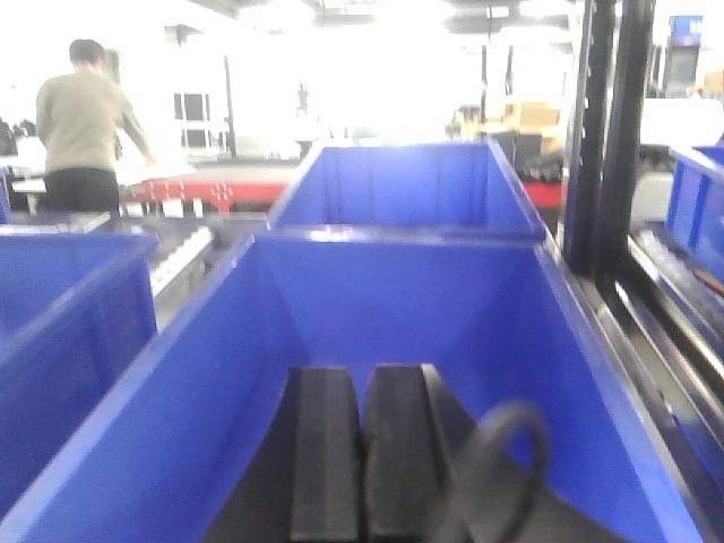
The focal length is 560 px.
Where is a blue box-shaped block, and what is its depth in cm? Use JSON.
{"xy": [458, 187], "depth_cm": 111.7}
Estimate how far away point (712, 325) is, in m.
0.774
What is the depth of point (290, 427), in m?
0.094
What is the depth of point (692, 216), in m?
0.991
